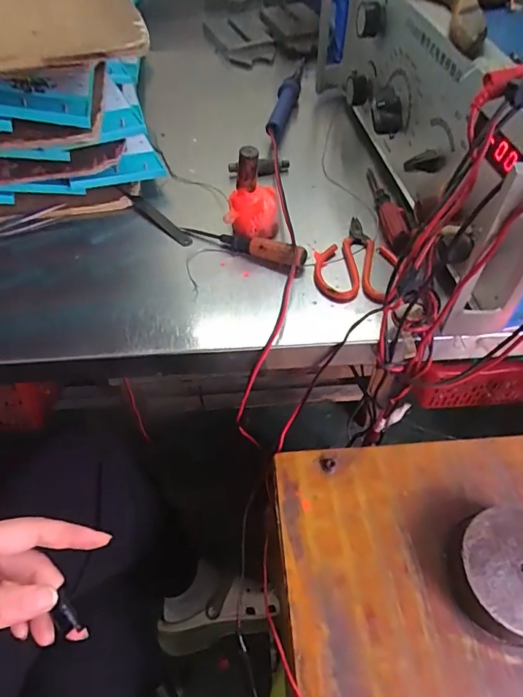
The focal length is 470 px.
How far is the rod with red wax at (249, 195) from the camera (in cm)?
43.1
